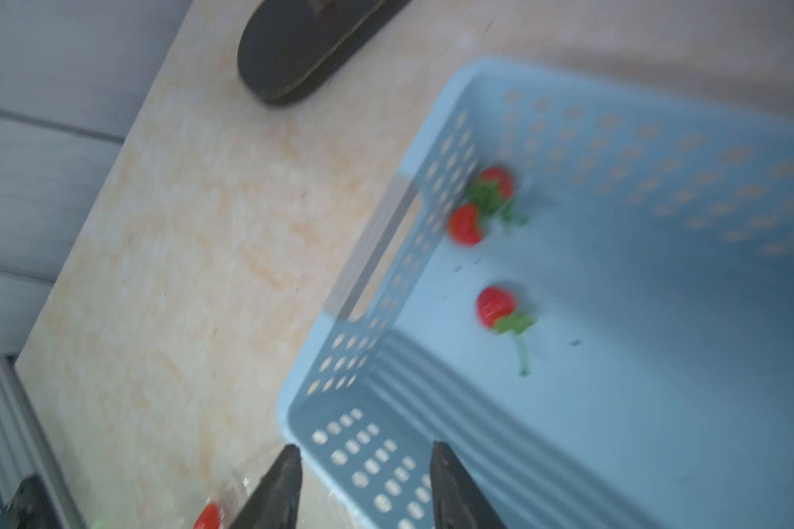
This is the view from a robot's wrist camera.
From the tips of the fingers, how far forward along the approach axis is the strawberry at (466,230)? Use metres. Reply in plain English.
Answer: Something like 0.132 m.
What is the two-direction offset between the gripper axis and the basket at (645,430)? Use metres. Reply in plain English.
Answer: You'd move 0.150 m to the right and 0.054 m down.
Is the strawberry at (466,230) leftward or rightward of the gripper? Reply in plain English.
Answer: The strawberry at (466,230)? right.
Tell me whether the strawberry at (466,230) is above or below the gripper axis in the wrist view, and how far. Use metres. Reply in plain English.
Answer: Estimate: 0.023 m up.
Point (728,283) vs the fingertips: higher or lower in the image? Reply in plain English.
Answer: In the image, point (728,283) appears higher than the fingertips.
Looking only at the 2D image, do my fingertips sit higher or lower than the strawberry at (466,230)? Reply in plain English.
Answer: The fingertips are lower in the 2D image.
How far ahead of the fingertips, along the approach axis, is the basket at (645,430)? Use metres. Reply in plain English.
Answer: Something like 0.047 m.
